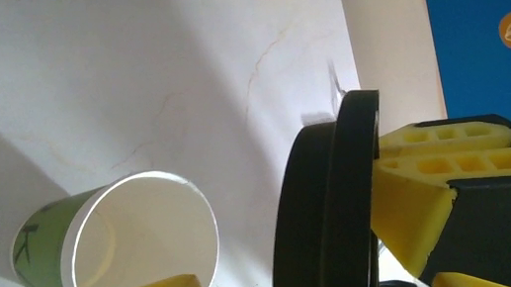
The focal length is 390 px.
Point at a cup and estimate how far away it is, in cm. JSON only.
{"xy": [124, 236], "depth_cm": 28.1}
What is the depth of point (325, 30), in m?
0.612
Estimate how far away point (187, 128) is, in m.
0.368
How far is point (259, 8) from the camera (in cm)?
48.0
